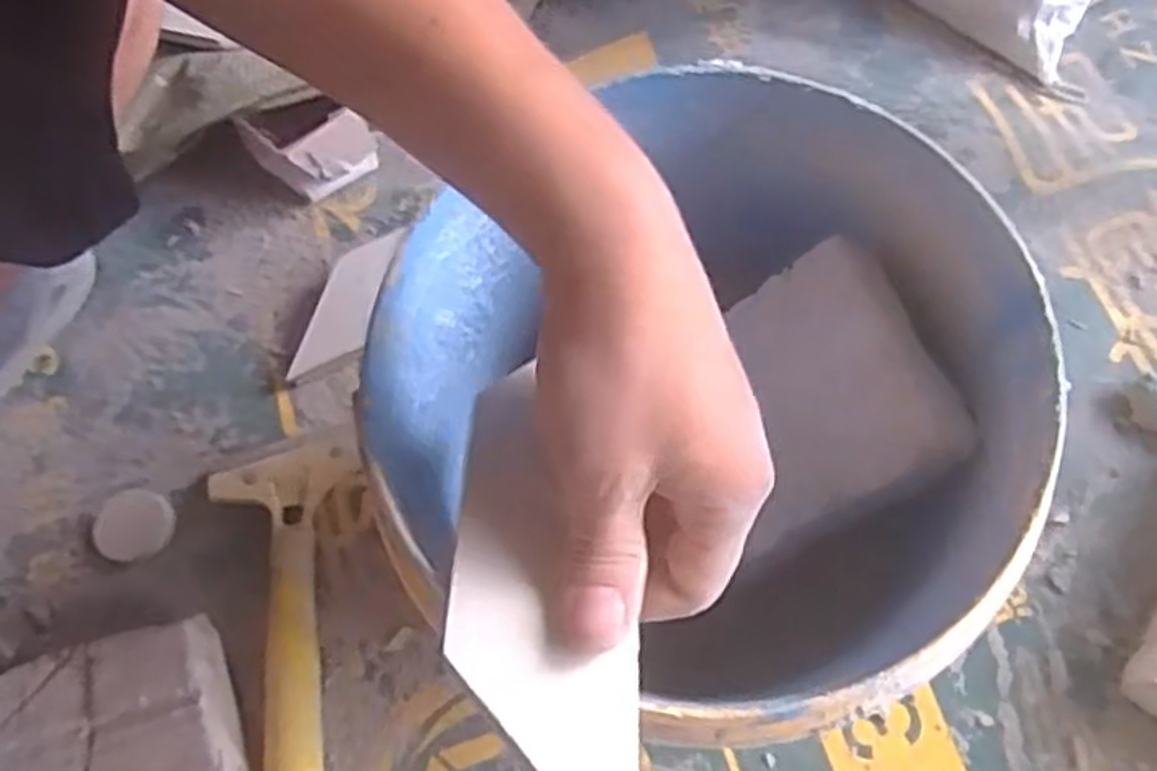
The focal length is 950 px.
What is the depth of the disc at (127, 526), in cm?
54.5
